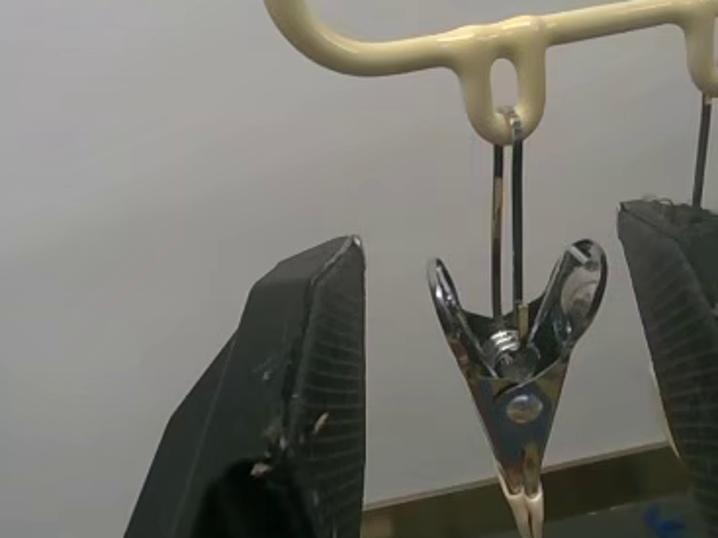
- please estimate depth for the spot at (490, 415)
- Its depth is about 15.0cm.
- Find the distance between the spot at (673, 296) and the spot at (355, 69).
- Looks like 6.0cm.
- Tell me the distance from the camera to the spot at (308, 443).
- Around 7.1cm.
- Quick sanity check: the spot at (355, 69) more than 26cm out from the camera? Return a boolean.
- false
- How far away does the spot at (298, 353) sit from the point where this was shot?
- Depth: 7.6cm.
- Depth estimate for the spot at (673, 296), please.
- Somewhere near 8.0cm.
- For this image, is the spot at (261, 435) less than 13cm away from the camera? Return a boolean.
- true
